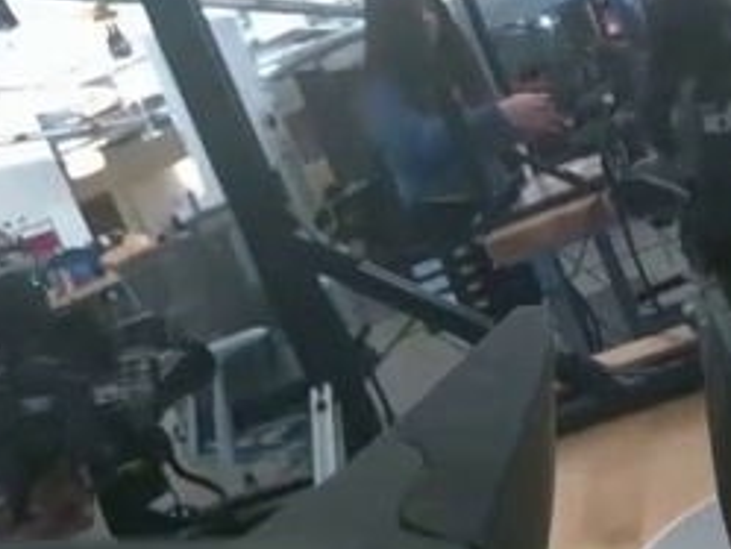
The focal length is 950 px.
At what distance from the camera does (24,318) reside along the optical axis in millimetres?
902

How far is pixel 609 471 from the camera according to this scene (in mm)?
677

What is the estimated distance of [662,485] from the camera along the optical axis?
0.616m

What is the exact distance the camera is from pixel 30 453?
0.870 m

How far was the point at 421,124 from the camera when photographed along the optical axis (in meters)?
2.225

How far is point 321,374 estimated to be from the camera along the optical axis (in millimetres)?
827

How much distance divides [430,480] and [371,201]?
2.165 metres

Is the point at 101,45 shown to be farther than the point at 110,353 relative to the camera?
Yes

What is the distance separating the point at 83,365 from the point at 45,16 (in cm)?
431.7

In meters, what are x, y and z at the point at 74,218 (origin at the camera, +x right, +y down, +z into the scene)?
(-1.360, -0.278, 4.890)

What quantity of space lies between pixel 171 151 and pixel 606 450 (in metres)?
4.472

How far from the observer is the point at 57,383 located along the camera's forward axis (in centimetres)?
88.8

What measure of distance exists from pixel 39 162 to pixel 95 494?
4.218 meters

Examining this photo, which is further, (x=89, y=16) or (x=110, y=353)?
(x=89, y=16)

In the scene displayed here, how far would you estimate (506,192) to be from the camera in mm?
2342

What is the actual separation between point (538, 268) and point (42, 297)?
4.674ft

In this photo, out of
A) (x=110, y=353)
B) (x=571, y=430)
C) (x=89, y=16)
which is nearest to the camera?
(x=571, y=430)

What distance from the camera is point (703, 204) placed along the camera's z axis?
2.279 ft

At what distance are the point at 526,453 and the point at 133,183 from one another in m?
5.027

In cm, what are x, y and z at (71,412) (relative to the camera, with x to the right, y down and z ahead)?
(-24.7, 11.8, 88.8)

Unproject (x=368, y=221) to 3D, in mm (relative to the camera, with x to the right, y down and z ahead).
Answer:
(17, -123, 2220)

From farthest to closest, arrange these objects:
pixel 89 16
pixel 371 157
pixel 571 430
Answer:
pixel 89 16 → pixel 371 157 → pixel 571 430
